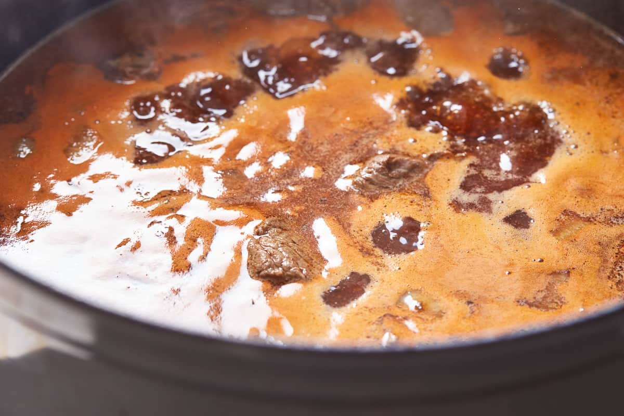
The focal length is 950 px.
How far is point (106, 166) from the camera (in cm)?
43.3
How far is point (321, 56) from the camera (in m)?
0.496
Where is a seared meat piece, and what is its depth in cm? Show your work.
Position in the image: (389, 173)
Opposite edges: (353, 182), (428, 164)
Apparent size = sqrt((428 - 353)^2 + (182 - 164)^2) = 77 px
Real size ≈ 3.5 cm
Depth = focal length * real size / apparent size = 950 * 3.5 / 77 = 43.2 cm
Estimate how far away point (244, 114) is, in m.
0.463
